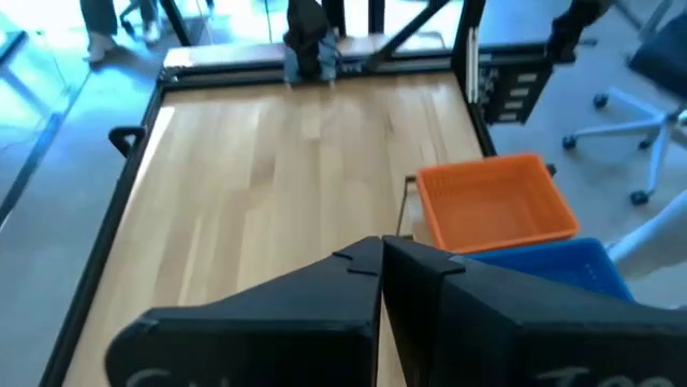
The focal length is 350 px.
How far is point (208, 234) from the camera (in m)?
0.631
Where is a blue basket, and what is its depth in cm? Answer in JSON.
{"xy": [571, 262], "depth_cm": 37.6}
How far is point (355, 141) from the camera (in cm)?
75.7
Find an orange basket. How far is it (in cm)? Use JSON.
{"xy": [495, 208], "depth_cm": 45.6}
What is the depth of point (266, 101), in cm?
83.4
